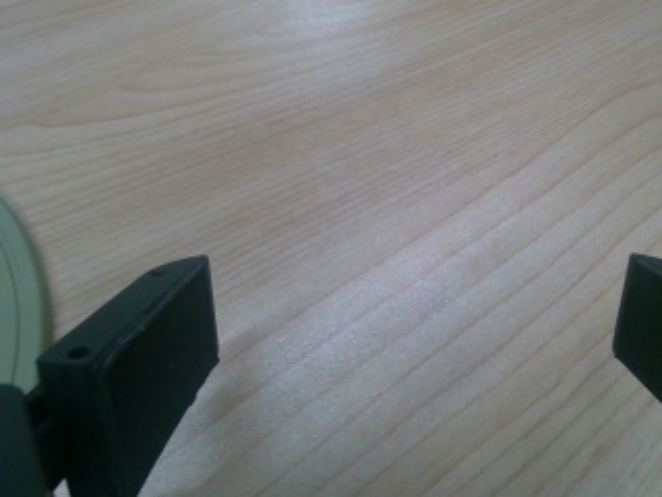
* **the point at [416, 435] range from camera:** 11.1 centimeters
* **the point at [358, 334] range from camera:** 12.2 centimeters
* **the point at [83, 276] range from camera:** 12.9 centimeters
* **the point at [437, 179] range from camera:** 14.5 centimeters
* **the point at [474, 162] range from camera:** 14.8 centimeters
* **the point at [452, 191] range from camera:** 14.3 centimeters
